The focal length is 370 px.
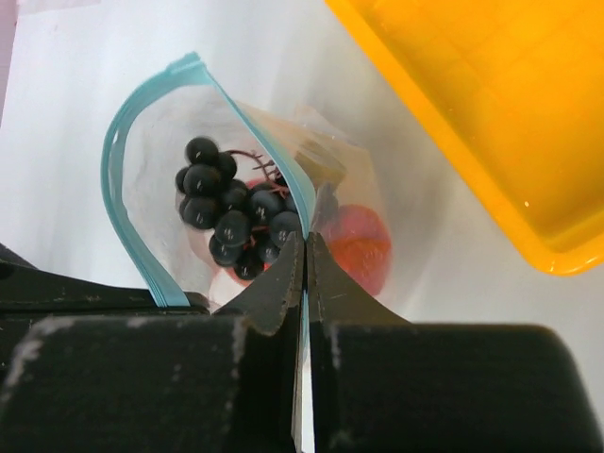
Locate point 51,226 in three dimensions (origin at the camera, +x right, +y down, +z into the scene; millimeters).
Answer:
(-364, 18, 508)

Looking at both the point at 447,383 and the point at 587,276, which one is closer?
the point at 447,383

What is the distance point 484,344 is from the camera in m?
0.042

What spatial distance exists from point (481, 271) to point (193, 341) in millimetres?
269

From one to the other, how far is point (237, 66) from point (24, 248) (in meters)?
0.420

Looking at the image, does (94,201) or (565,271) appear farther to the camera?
(94,201)

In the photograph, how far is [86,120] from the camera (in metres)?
0.497

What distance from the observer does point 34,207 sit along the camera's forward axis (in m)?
0.530

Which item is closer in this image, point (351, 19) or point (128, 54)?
point (351, 19)

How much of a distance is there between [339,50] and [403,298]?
22.7 cm

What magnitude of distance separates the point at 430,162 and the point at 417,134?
0.026 meters

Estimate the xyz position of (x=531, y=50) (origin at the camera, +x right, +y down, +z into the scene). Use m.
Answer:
(0.156, -0.117, 0.271)

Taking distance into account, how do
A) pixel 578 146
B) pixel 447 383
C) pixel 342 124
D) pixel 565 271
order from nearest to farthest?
pixel 447 383, pixel 565 271, pixel 578 146, pixel 342 124

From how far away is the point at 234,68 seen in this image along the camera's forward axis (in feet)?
1.303

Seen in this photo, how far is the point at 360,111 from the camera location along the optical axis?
329 millimetres

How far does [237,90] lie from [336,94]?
0.376 ft

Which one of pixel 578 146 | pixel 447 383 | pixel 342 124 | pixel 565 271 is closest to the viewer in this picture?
pixel 447 383

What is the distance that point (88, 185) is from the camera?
18.96 inches

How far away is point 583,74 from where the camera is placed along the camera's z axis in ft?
0.836

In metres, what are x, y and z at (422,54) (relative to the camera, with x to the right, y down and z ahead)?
(0.088, -0.130, 0.305)

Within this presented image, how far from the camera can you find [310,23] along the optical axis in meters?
0.361

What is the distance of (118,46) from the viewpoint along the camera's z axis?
1.586 feet

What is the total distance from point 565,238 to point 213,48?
37.9cm
